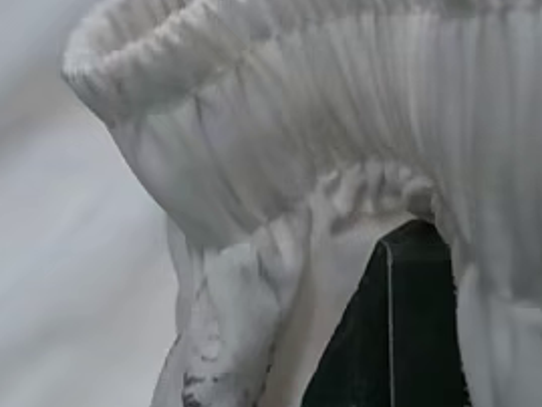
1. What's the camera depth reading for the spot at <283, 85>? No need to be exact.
Looks like 0.08 metres.
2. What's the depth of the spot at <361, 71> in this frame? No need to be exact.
Approximately 0.07 metres.
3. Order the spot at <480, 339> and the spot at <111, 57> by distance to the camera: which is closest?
The spot at <480, 339> is closer to the camera.
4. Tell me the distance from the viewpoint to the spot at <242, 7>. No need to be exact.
Roughly 0.08 metres.
